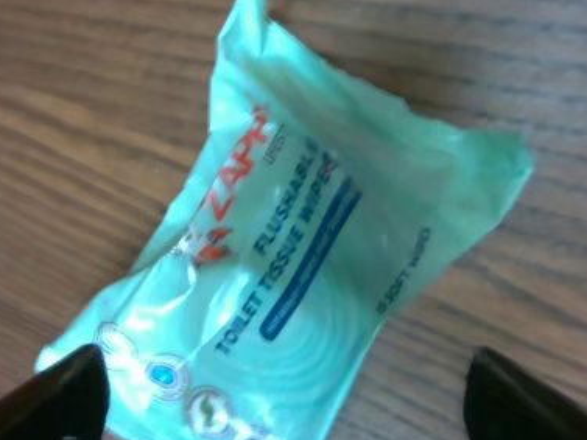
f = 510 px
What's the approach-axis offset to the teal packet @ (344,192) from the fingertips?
roughly 27 millimeters

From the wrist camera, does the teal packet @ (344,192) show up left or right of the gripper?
right

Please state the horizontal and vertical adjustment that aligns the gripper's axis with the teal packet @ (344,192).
right: 13 millimeters / up: 25 millimeters

